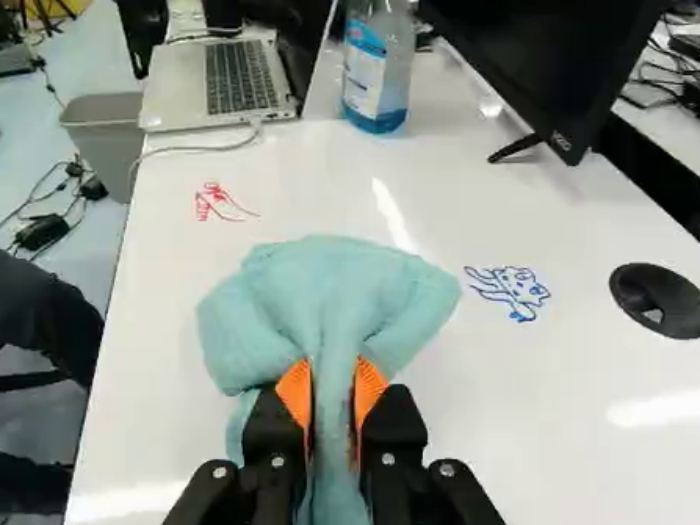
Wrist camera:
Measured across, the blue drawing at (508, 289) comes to 6.5 cm.
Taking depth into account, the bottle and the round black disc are 41.6 cm apart.
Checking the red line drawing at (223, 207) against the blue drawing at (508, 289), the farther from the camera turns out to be the red line drawing.
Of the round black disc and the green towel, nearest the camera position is the green towel.
